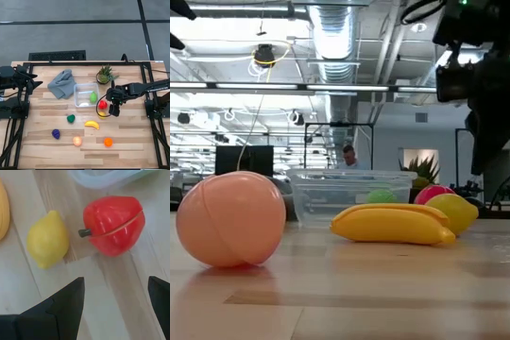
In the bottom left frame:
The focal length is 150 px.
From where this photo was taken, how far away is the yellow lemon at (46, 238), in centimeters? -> 15.0 cm
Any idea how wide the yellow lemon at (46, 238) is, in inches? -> 1.8 in
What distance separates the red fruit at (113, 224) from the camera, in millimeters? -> 135 mm
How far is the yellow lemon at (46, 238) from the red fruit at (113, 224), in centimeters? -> 6.6 cm
